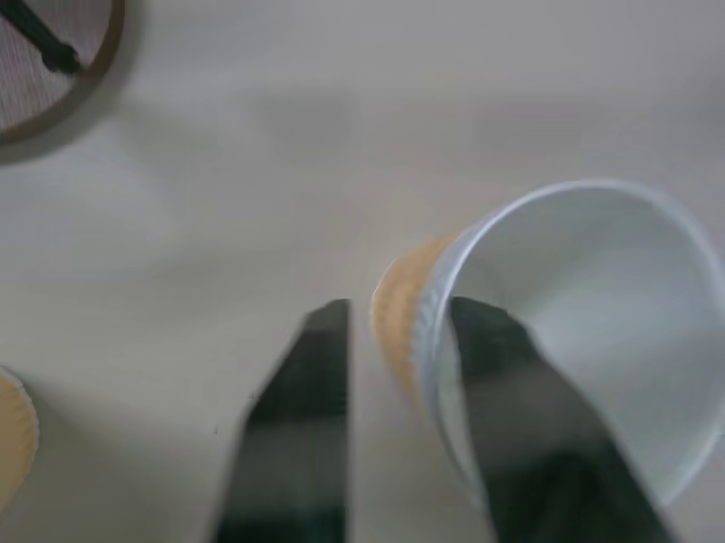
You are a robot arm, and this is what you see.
Prompt: The point at [102, 248] is less than 20 cm from camera, true? Return a boolean.
Response: True

Prompt: From the camera, how far is the point at [78, 454]?
Response: 15.0 cm

Prompt: The point at [114, 122] is how far from the camera?
Response: 15.1 cm

Prompt: Given the point at [399, 75] and the point at [18, 114], return the one farther from the camera.
Response: The point at [399, 75]

Prompt: Estimate the true distance between the point at [314, 112] and the point at [78, 454].
Response: 14.5 cm

